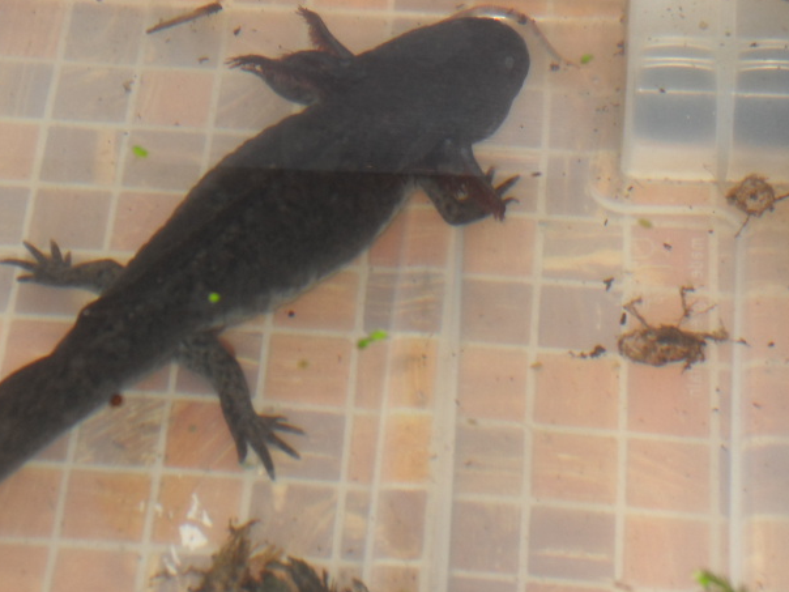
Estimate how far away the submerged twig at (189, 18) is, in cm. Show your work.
Opposite edges: (146, 33), (222, 4)
Actual span ≈ 2.3 cm
Span in the image = √((222 − 146)² + (33 − 4)²) = 81 px
Focal length ≈ 2890 px
Depth = focal length × actual span ÷ span in the image = 2890 × 2.3 ÷ 81 = 82.1 cm
